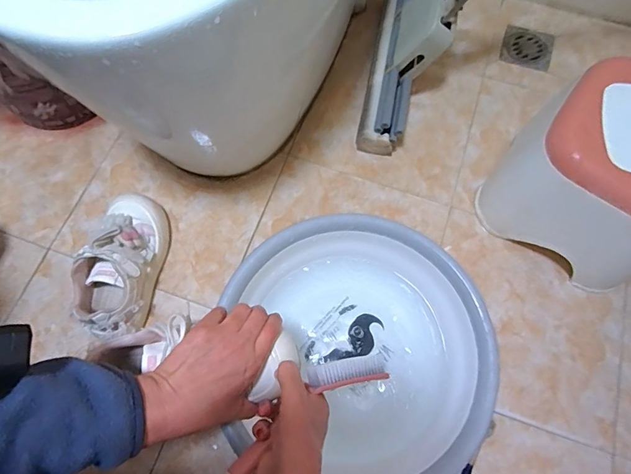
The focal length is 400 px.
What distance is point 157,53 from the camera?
32.7 centimetres

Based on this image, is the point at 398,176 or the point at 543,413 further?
the point at 398,176

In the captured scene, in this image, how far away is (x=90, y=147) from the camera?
709mm

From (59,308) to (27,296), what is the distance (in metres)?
0.05

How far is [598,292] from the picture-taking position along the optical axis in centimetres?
64.2

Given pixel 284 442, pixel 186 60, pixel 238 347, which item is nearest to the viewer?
pixel 284 442

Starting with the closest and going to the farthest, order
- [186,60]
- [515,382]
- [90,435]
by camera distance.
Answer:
[90,435] → [186,60] → [515,382]

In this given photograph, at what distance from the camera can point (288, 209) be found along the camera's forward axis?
27.19 inches

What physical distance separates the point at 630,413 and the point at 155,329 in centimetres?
66.1

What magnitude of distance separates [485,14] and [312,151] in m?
0.50

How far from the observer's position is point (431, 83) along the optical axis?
2.614 feet

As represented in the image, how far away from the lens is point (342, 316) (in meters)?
0.61

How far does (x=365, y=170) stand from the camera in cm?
71.9

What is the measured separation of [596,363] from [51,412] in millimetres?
688

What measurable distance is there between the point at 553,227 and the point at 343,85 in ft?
1.48

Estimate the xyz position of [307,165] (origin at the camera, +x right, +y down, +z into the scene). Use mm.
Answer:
(-14, -127, 718)

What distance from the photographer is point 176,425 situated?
34.8 centimetres

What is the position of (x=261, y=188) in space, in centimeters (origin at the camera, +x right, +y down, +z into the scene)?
(-9.3, -8.5, 69.9)

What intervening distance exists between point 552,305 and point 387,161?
35.8 cm

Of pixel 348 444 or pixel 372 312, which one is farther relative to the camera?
pixel 372 312

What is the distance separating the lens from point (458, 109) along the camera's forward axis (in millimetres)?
765

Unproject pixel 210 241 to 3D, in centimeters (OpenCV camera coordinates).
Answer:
(-17.2, 0.8, 66.0)

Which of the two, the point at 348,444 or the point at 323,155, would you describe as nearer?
the point at 348,444
